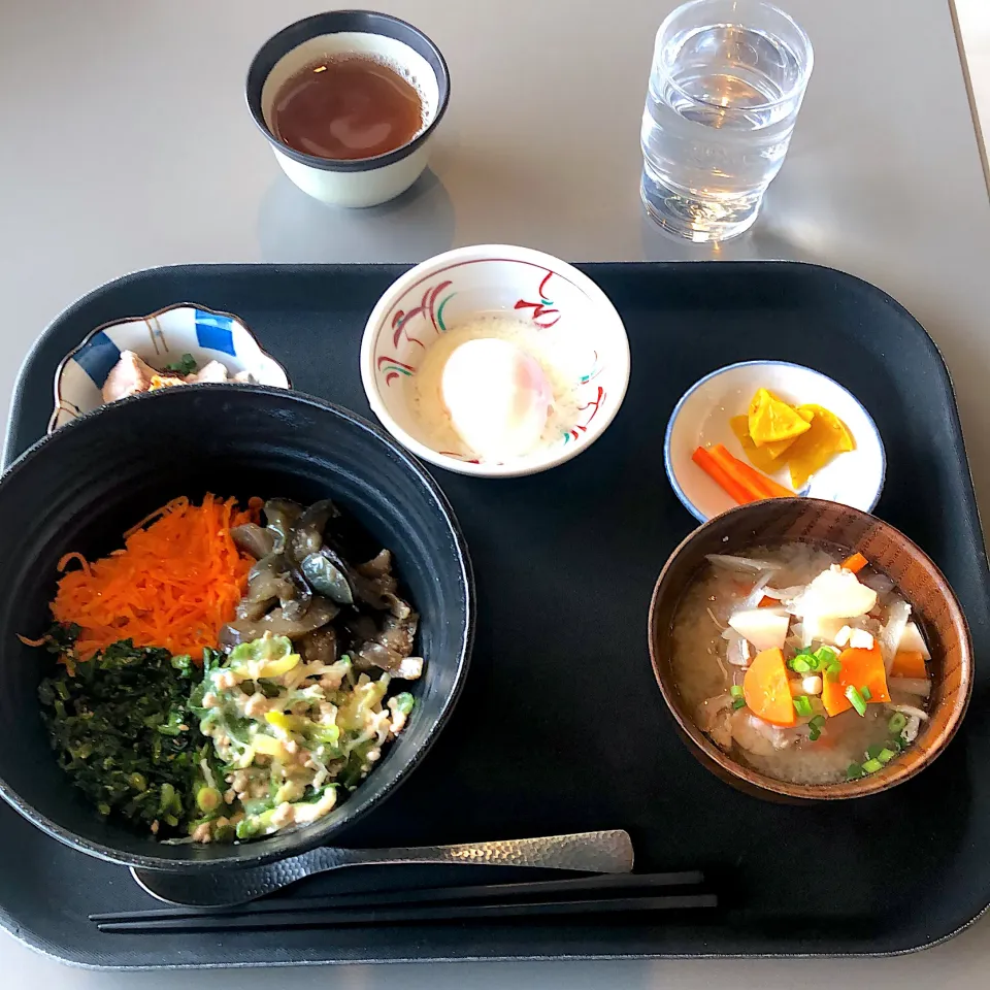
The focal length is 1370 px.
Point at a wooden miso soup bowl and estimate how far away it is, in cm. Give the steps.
Pixel: (846, 541)
Edges: (672, 554), (966, 705)
Size in the image = √((966 - 672)² + (705 - 554)²) = 331 px
Real size ≈ 12.0 cm
Distance from the camera = focal length · real size / size in the image = 1370 · 12.0 / 331 = 49.7 cm
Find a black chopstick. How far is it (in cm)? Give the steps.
Pixel: (417, 914)
Edges: (102, 929), (716, 898)
Size in the image = √((716 - 102)² + (929 - 898)²) = 615 px
Real size ≈ 22.0 cm
Distance from the camera = focal length · real size / size in the image = 1370 · 22.0 / 615 = 49.0 cm
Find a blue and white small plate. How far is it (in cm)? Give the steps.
Pixel: (158, 353)
Edges: (55, 373), (253, 336)
Size in the image = √((253 - 55)² + (373 - 336)²) = 201 px
Real size ≈ 8.0 cm
Distance from the camera = focal length · real size / size in the image = 1370 · 8.0 / 201 = 54.5 cm
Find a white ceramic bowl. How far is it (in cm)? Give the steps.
Pixel: (485, 294)
Edges: (363, 337), (627, 352)
Size in the image = √((627 - 363)² + (352 - 337)²) = 264 px
Real size ≈ 10.9 cm
Distance from the camera = focal length · real size / size in the image = 1370 · 10.9 / 264 = 56.6 cm
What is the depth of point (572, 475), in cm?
56.6
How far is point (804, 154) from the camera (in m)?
0.660
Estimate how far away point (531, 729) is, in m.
0.522
